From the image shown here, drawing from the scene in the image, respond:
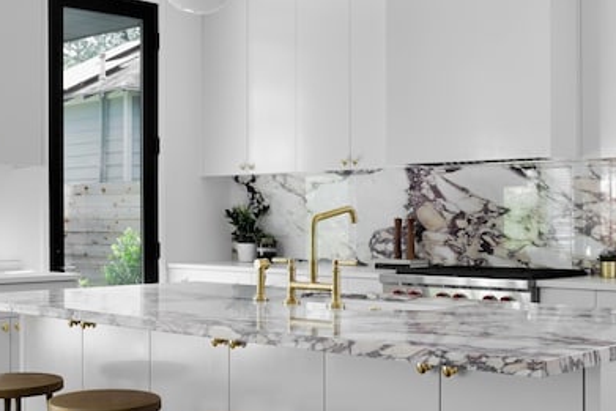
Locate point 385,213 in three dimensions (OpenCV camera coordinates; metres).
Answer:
(0.46, 0.05, 6.03)

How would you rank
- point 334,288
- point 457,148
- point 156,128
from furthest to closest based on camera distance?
1. point 156,128
2. point 457,148
3. point 334,288

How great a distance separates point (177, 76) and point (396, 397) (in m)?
4.14

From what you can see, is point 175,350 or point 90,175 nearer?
point 175,350

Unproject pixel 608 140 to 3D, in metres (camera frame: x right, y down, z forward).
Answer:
(1.44, -0.31, 4.84)

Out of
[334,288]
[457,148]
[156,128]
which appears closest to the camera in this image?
[334,288]

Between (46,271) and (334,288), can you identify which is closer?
(334,288)

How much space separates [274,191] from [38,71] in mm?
1854

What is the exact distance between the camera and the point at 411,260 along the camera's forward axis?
5805mm

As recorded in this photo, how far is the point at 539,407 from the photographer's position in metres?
2.40

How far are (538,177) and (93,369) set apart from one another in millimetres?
2799

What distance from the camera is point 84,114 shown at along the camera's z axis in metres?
5.97

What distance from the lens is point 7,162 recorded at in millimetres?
5271

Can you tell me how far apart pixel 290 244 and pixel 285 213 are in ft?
0.70

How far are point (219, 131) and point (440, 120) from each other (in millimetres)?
1789

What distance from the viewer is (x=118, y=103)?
615 centimetres

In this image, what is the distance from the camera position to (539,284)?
4.68 meters

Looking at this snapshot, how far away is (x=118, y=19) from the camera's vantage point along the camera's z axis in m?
6.17

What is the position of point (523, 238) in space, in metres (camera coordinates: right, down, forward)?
(1.16, 0.18, 5.43)

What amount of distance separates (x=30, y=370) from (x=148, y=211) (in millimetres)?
2565

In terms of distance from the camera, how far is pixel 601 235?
203 inches

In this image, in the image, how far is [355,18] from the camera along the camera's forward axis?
19.0ft

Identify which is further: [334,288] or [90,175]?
[90,175]
